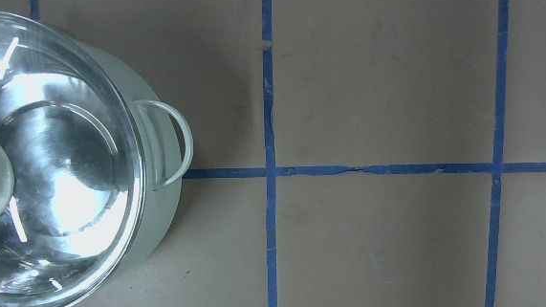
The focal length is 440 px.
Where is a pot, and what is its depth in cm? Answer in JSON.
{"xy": [72, 164], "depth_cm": 43.4}
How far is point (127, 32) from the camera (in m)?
0.455
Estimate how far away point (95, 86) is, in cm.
34.8
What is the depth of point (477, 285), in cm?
47.6
